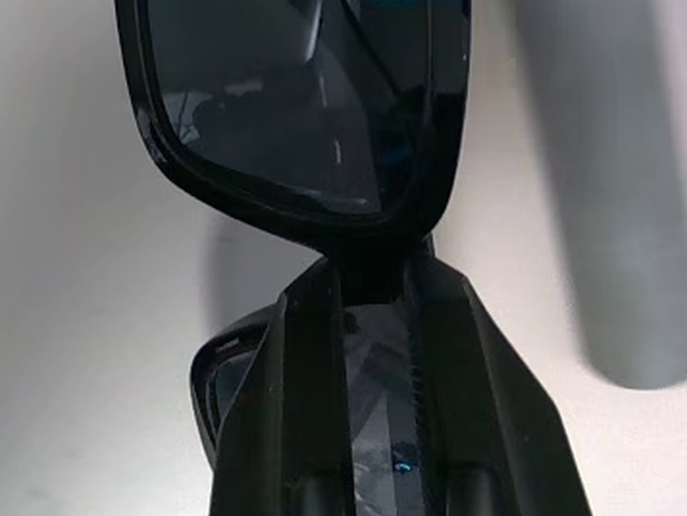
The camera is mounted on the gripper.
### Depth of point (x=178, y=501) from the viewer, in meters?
I'd say 0.18 meters.

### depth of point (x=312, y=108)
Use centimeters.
The depth is 12 centimeters.

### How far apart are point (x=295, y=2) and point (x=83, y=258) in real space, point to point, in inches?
Roughly 3 inches in a straight line.

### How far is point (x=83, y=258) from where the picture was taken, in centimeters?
The depth is 16 centimeters.

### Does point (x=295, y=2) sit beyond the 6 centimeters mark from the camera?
yep

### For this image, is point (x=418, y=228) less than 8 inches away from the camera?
yep

